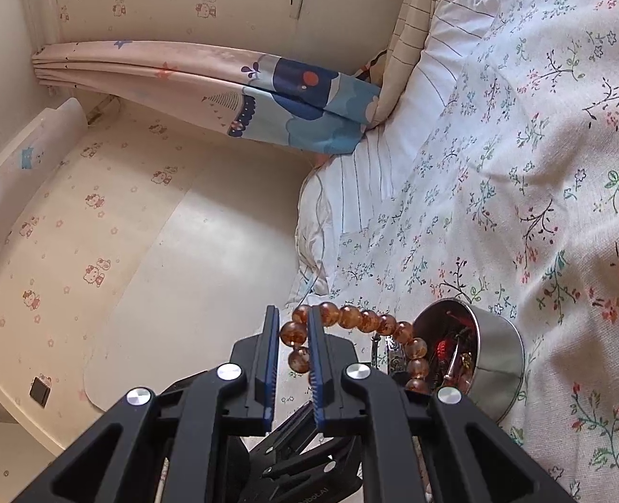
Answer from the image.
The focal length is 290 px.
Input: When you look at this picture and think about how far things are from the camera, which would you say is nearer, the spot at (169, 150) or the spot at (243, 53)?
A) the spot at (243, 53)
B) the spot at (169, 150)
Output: A
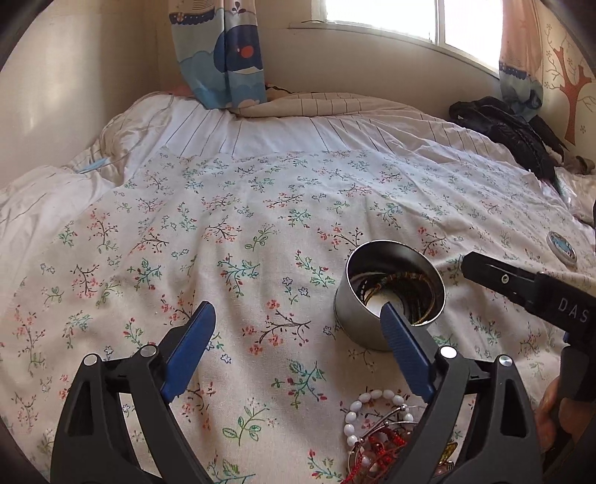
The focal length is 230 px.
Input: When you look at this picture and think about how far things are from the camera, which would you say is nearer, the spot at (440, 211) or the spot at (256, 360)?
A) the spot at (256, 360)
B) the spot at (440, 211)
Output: A
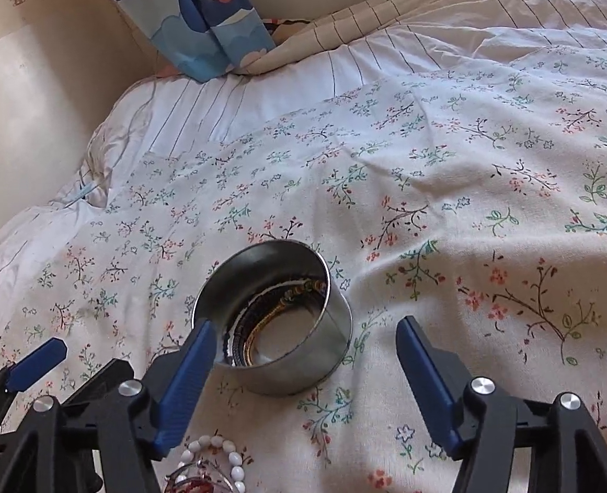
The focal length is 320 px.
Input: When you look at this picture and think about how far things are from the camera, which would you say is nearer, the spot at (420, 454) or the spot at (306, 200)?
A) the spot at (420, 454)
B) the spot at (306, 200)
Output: A
